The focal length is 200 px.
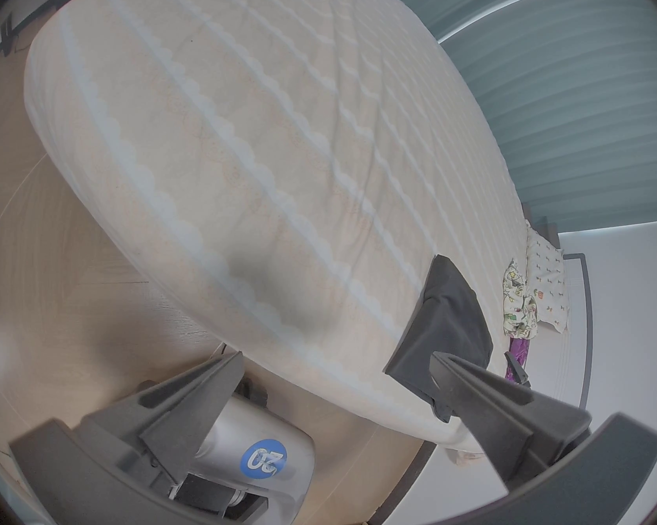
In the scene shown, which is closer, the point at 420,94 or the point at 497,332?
the point at 420,94

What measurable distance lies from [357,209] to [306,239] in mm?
70

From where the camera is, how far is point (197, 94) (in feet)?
0.414

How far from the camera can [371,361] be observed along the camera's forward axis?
0.688ft

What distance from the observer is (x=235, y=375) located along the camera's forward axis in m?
0.087

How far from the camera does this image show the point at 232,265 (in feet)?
0.476

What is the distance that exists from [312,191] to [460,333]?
29.5 centimetres

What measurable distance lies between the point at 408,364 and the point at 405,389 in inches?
2.34

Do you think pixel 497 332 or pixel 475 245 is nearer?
pixel 475 245

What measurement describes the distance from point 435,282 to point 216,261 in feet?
0.885

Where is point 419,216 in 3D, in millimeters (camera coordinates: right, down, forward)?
(134, -67, 279)

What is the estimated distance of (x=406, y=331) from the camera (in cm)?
24.3

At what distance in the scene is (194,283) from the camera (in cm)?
13.8

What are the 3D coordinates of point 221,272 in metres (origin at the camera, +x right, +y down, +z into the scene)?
(-0.080, 0.007, 0.142)

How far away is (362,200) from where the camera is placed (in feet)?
0.710

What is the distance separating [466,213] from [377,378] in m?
0.389

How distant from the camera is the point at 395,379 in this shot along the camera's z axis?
21.8 centimetres

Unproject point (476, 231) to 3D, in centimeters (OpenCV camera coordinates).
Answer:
(35.6, -7.3, 41.8)

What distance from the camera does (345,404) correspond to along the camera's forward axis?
0.222 meters

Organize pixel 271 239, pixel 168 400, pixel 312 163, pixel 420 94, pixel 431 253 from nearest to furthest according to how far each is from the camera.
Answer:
pixel 168 400
pixel 271 239
pixel 312 163
pixel 431 253
pixel 420 94

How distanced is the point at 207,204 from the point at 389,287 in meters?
0.200

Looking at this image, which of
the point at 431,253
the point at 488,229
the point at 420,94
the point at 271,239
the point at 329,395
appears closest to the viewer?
the point at 271,239

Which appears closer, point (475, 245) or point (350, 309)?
point (350, 309)
